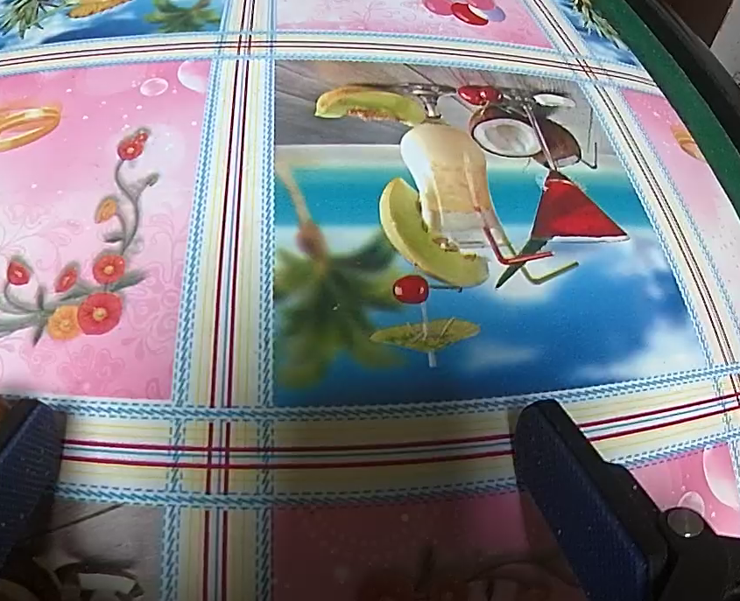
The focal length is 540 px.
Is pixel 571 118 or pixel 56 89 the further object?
pixel 571 118

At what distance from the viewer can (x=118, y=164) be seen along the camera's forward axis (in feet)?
0.47

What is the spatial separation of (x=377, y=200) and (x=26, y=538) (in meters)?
0.12

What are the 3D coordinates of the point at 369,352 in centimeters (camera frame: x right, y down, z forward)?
(0.0, 1.2, 12.5)

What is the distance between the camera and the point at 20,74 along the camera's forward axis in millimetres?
160

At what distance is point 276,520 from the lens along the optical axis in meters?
0.10

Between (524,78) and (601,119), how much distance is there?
3.4 centimetres

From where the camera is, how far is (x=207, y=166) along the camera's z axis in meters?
0.15

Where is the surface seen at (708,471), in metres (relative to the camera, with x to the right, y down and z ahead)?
(0.092, 0.047, 0.118)

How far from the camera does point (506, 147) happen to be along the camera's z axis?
169 millimetres

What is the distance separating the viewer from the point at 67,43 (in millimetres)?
174

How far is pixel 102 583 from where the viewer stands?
0.09 m

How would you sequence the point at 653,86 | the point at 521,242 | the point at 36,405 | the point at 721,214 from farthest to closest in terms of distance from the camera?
the point at 653,86, the point at 721,214, the point at 521,242, the point at 36,405

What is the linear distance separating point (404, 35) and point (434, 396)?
0.484 feet

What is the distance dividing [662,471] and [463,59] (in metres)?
0.16

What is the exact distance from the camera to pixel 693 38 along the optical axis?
0.735 feet

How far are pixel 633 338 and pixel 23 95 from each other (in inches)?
8.46

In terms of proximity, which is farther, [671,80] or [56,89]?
[671,80]

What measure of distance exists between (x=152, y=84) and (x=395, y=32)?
3.85 inches

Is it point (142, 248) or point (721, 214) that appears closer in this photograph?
point (142, 248)

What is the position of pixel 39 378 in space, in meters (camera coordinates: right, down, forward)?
(-0.076, 0.020, 0.108)

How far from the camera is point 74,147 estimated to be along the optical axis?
5.71 inches

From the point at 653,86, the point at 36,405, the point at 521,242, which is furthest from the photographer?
the point at 653,86
